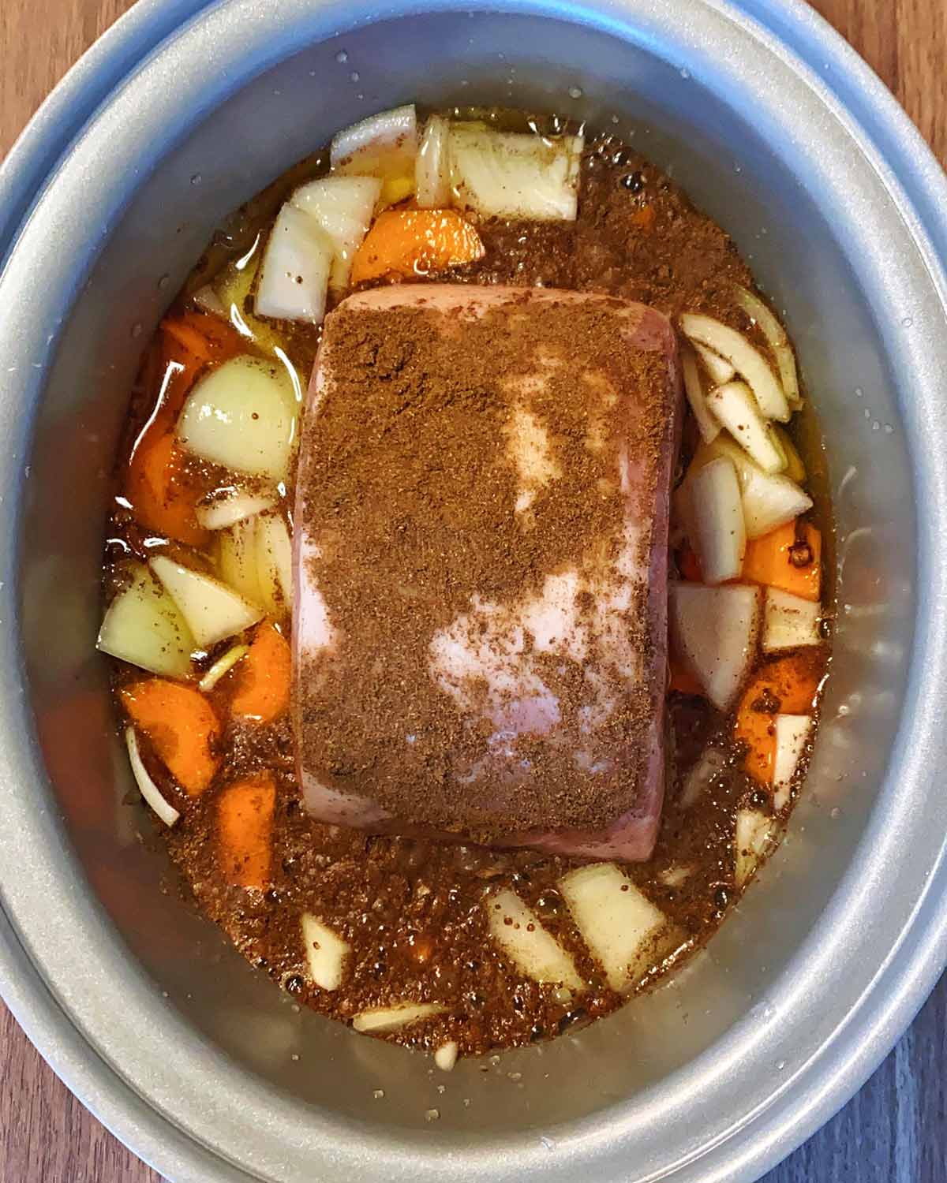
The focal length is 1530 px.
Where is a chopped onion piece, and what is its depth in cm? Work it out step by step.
Position in the image: (515, 173)
Opposite edges: (450, 162), (578, 184)
Apparent span = sqrt((578 - 450)**2 + (184 - 162)**2) = 130 px
Actual span ~ 3.8 cm
Distance from the camera = focal length * actual span / apparent span = 1530 * 3.8 / 130 = 44.7 cm
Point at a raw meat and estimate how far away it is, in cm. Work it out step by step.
Position in the image: (454, 584)
Opposite edges: (483, 839), (488, 290)
Apparent span = sqrt((488 - 483)**2 + (839 - 290)**2) = 549 px
Actual span ~ 14.4 cm
Distance from the camera = focal length * actual span / apparent span = 1530 * 14.4 / 549 = 40.1 cm
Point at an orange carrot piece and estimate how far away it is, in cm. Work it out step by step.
Position in the image: (414, 244)
Opposite edges: (354, 257), (477, 233)
Apparent span = sqrt((477 - 354)**2 + (257 - 233)**2) = 125 px
Actual span ~ 3.7 cm
Distance from the camera = focal length * actual span / apparent span = 1530 * 3.7 / 125 = 45.3 cm
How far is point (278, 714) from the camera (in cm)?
44.7
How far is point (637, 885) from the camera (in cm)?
44.3
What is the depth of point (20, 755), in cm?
39.6
